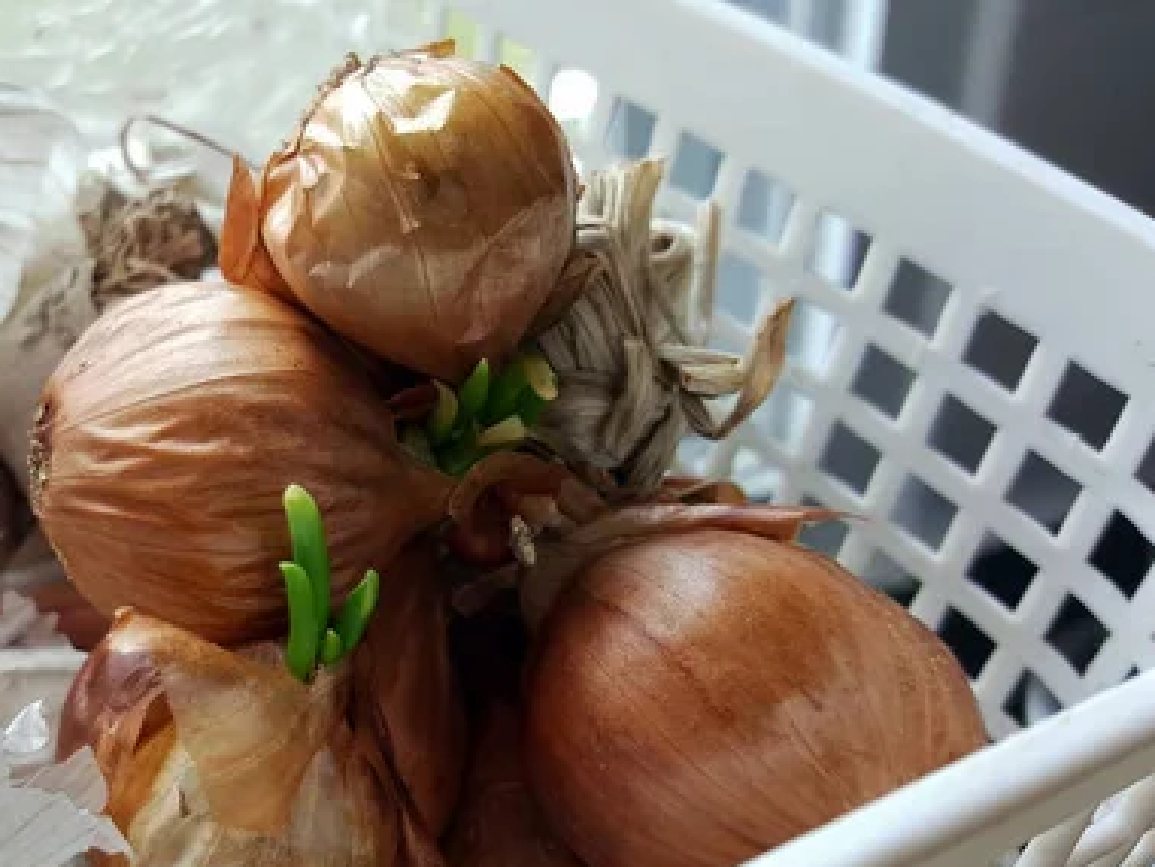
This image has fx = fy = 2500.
Operator: Width of the brown onion at [729, 701] please.
Robot: 5.8 cm
Operator: How much distance separates the camera from the brown onion at [729, 701]?
Robot: 33.2 cm
